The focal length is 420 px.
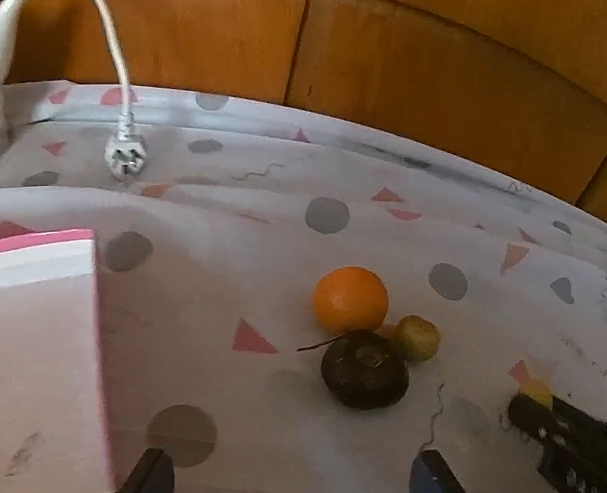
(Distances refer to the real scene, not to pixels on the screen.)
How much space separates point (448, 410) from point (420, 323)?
0.051 meters

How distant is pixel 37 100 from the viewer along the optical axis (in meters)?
0.342

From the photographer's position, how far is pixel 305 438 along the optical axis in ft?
0.557

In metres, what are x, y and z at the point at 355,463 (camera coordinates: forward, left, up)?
(0.166, -0.024, -0.096)

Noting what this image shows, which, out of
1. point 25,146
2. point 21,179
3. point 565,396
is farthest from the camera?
point 25,146

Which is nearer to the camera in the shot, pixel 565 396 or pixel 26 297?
pixel 26 297

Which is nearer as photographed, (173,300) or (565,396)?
(173,300)

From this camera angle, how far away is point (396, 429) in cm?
18.6

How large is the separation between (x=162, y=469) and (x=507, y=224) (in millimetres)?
379

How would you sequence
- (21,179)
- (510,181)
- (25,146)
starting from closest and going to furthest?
(21,179)
(25,146)
(510,181)

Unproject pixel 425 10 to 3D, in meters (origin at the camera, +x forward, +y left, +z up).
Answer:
(0.343, -0.115, 0.235)

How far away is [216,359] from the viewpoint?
190 millimetres

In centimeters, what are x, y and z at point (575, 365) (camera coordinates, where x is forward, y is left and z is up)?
(26.4, -21.5, -8.0)

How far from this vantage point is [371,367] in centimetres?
18.8

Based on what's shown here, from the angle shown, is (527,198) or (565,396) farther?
(527,198)

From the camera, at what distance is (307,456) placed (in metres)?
0.163

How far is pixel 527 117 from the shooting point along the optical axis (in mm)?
398

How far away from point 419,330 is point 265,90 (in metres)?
0.291

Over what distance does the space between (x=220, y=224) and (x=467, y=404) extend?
0.183 meters

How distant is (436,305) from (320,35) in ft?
0.898

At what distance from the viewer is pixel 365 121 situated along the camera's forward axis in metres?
0.417

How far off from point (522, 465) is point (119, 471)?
0.690 ft

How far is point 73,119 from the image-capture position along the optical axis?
13.77 inches
